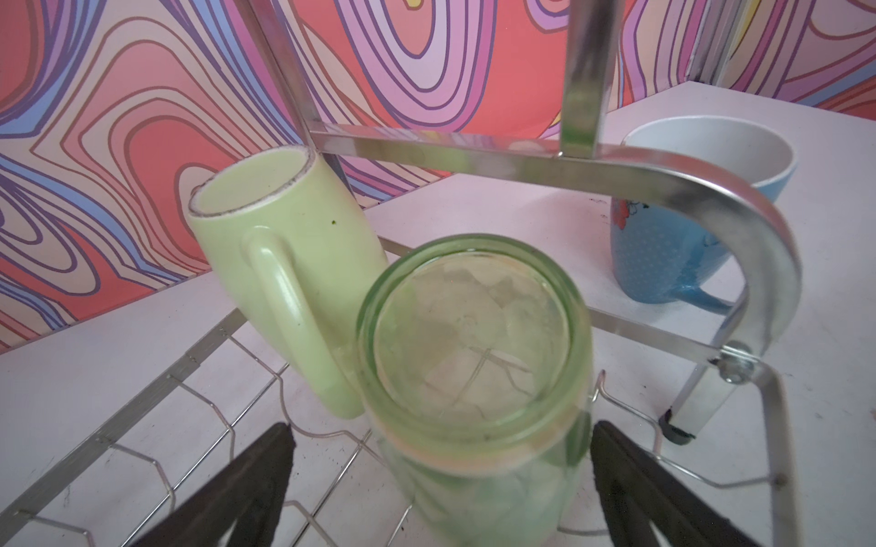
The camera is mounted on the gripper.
What's the vertical direction in the image for the gripper to approach the dish rack @ <673, 181>? -> Up.
In image coordinates, is the dish rack @ <673, 181> located right or left of the mug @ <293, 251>? -> Right.
Quick question: up or down in the image to get the gripper closer to the mug? -> Up.
